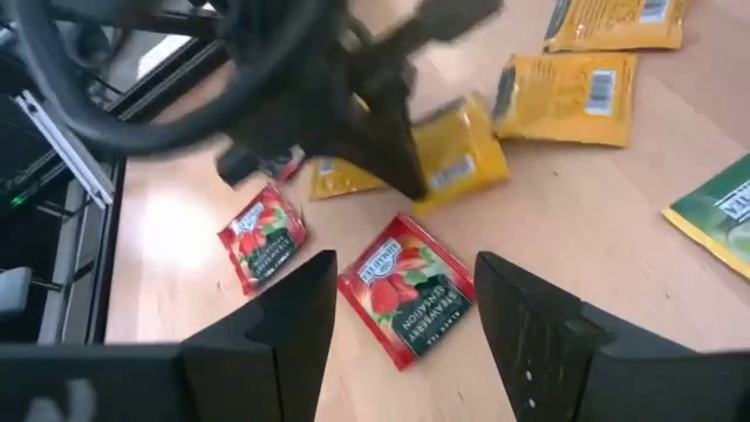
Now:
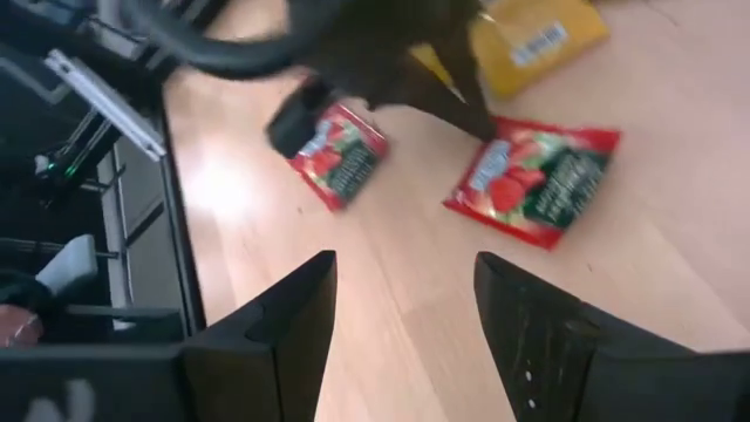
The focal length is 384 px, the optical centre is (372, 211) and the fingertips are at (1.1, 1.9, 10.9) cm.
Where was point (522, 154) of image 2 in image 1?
[407, 264]
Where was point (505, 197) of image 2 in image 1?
[382, 300]
